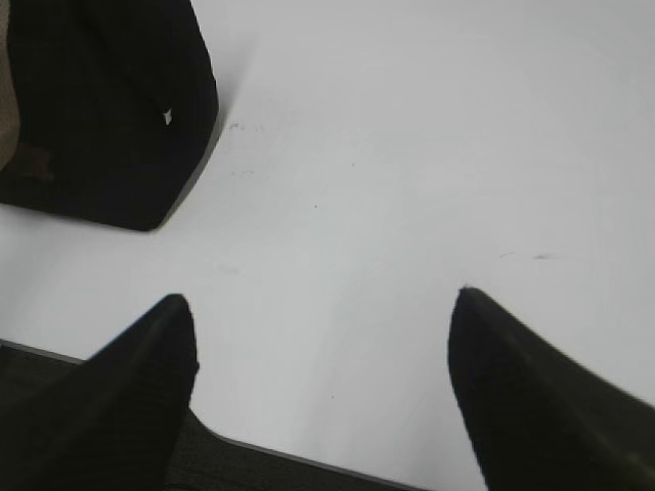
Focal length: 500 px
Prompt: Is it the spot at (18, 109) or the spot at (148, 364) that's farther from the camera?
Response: spot at (18, 109)

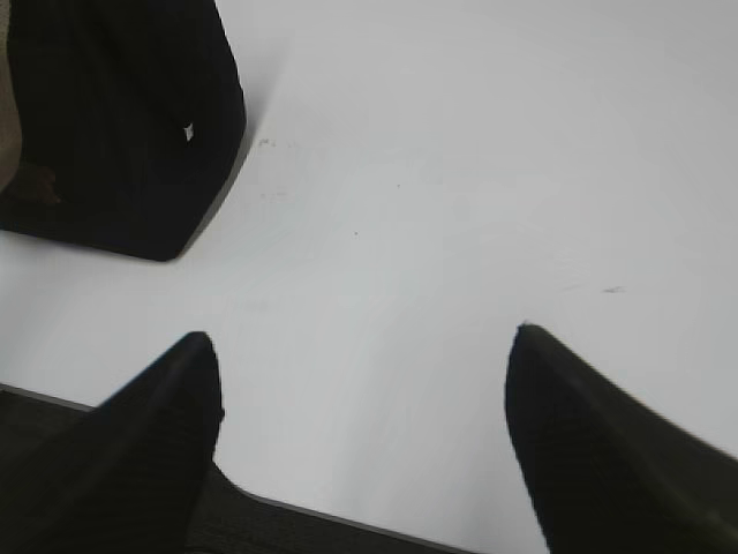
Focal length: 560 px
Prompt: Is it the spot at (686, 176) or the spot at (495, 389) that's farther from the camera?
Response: spot at (686, 176)

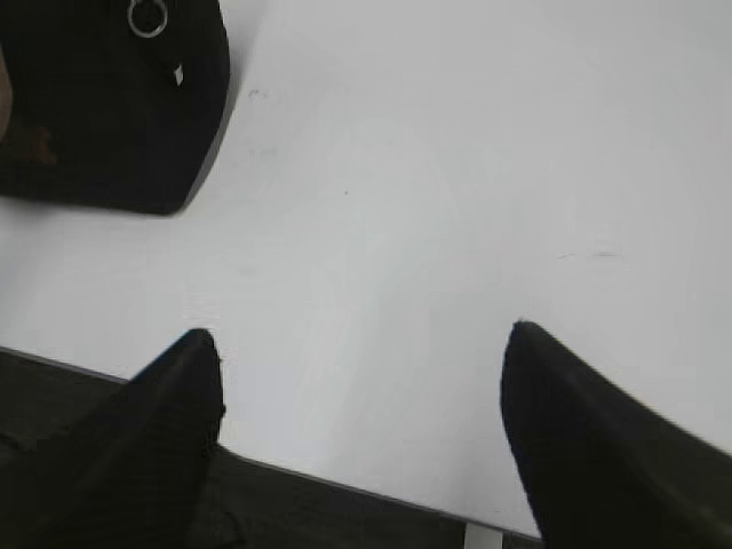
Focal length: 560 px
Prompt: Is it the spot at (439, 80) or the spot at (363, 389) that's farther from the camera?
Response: spot at (439, 80)

